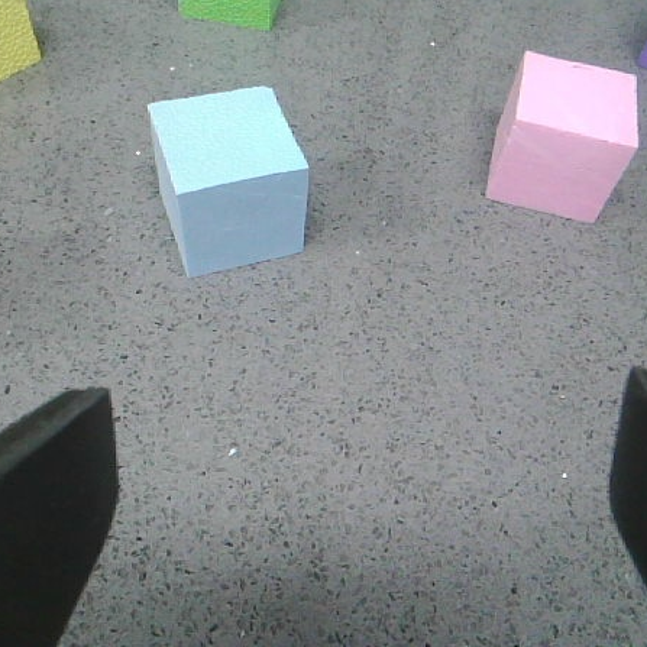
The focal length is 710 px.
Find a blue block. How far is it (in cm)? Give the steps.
Position in the image: (233, 168)
Edges: (215, 95), (253, 263)
Span in the image = √((253 − 215)² + (263 − 95)²) = 172 px
Physical span ≈ 8.2 cm
Distance = focal length × physical span / span in the image = 710 × 8.2 / 172 = 33.8 cm
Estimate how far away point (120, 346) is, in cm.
31.8
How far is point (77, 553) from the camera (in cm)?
8.9
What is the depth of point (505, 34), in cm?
50.2
